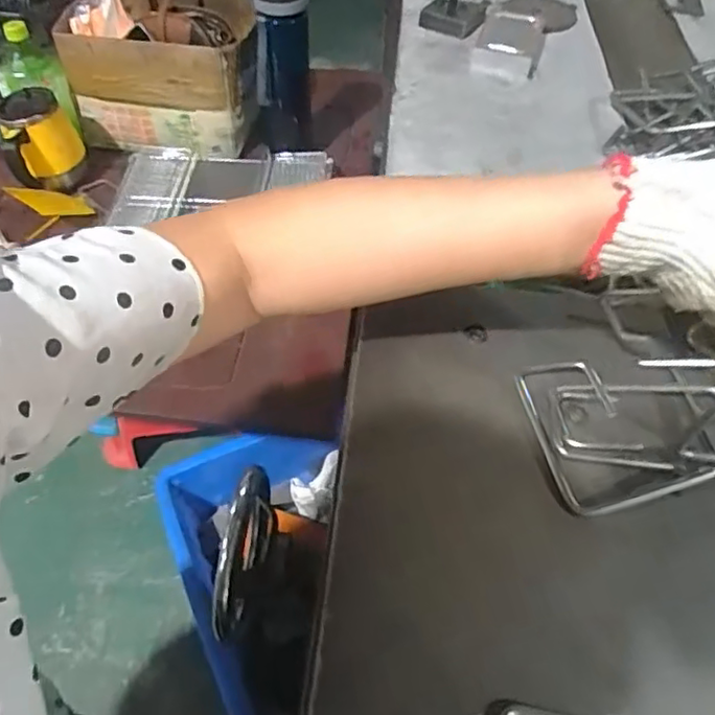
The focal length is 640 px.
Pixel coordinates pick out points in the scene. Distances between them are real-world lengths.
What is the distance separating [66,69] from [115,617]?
0.944 m

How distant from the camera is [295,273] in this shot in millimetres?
353

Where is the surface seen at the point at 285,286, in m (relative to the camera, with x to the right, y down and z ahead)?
(-0.041, -0.040, 0.359)

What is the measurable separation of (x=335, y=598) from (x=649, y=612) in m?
0.164

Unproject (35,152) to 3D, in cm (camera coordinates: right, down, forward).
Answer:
(-47.8, -30.4, 89.3)

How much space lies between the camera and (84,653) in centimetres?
111.1

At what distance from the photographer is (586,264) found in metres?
0.335

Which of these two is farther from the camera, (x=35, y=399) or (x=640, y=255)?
(x=640, y=255)

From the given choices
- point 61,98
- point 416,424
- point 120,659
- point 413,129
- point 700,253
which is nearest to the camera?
point 700,253

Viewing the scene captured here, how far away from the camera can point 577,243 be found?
32.8cm

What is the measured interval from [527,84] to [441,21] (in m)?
0.144

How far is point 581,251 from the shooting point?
331 mm

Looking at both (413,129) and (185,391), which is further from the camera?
(185,391)

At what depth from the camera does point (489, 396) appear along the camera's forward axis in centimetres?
43.9

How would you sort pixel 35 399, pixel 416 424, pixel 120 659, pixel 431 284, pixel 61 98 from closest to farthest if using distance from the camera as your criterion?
pixel 35 399 < pixel 431 284 < pixel 416 424 < pixel 61 98 < pixel 120 659

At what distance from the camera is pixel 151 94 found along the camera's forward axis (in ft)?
3.108

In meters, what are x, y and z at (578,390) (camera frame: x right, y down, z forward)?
(0.145, 0.021, 0.438)

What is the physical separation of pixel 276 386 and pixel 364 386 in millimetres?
320

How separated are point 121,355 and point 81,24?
0.918 meters

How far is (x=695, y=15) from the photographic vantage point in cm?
85.4

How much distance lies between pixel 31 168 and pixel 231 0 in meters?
0.408

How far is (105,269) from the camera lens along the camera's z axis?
289 mm
